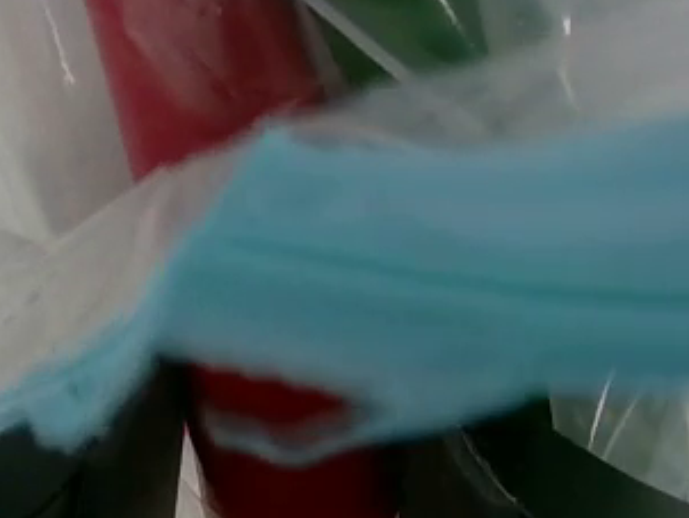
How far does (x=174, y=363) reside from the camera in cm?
11.8

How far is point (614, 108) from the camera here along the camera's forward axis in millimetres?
134

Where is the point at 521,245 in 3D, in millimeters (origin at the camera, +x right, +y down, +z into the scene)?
(27, -2, 139)

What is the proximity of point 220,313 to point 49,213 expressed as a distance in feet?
0.115

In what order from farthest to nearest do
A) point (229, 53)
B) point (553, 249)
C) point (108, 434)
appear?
point (553, 249) → point (229, 53) → point (108, 434)

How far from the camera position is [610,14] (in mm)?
127

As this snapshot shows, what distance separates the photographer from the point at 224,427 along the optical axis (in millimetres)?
122

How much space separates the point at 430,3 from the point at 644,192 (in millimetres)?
45

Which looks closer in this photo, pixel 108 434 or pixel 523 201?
pixel 108 434

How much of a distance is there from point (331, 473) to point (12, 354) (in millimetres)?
57

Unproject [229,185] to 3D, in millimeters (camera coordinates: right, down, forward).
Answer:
(-16, -10, 123)

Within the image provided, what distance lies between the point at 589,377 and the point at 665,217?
0.030 m

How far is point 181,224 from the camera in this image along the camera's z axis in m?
0.124

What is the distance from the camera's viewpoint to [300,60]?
12.3cm

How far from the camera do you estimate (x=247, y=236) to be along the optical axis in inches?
4.82

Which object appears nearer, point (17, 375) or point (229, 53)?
point (229, 53)

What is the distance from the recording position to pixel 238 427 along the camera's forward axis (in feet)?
0.400

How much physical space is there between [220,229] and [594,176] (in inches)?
2.28

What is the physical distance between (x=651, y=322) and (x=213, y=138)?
7.7 cm

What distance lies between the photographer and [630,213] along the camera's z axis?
140 millimetres

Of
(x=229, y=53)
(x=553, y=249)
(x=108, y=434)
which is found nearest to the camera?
(x=108, y=434)

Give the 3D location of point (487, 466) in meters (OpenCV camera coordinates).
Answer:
(0.013, 0.019, 0.085)

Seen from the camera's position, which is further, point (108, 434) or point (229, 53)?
point (229, 53)
